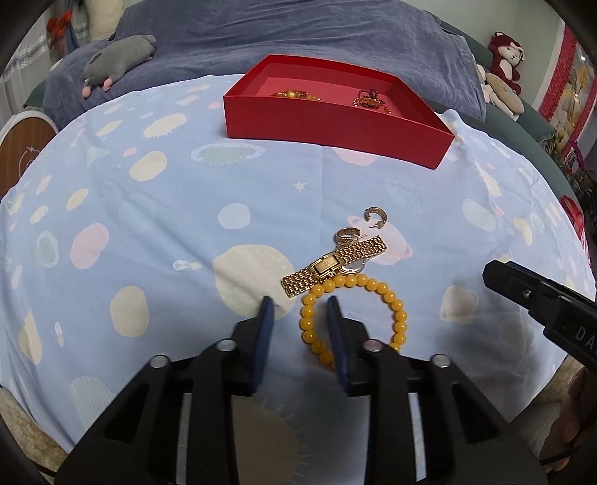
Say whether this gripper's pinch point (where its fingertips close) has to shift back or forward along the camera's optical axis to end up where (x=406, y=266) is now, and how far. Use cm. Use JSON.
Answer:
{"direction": "forward", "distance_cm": 2.0}

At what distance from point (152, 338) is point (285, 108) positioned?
0.694ft

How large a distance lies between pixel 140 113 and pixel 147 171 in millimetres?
193

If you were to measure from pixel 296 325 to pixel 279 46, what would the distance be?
1.107m

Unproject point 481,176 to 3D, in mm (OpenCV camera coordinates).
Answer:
(250, -90, 231)

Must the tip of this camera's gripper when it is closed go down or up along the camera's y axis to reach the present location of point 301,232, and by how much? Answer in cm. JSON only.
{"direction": "up", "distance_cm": 4.2}

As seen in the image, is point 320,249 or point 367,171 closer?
point 320,249

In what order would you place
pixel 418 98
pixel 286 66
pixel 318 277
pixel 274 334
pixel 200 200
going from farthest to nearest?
1. pixel 286 66
2. pixel 418 98
3. pixel 200 200
4. pixel 318 277
5. pixel 274 334

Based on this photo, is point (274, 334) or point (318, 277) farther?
point (318, 277)

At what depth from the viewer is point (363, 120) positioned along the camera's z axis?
0.192 meters

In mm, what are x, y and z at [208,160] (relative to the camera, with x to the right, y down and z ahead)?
(-86, -77, 195)

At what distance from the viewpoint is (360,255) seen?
150 mm

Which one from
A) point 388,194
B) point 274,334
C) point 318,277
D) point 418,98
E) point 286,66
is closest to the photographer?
point 274,334

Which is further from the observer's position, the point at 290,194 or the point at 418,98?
the point at 418,98

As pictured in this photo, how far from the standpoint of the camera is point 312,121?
0.651ft

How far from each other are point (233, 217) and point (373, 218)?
0.107 m

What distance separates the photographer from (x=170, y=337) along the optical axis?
10.9 centimetres

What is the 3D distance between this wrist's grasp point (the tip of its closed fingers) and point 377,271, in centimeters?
5.7

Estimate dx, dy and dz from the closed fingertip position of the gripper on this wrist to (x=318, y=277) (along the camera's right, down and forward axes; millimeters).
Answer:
(12, -13, 9)

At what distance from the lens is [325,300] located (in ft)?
0.434

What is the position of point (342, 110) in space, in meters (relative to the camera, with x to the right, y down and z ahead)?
(0.040, -0.122, 0.186)

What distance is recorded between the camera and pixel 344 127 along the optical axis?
7.93 inches

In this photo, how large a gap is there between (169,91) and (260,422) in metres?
0.492

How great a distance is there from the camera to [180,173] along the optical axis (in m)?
0.184

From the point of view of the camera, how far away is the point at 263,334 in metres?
0.094

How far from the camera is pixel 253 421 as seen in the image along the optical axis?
0.295ft

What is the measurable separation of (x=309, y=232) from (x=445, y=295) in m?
0.111
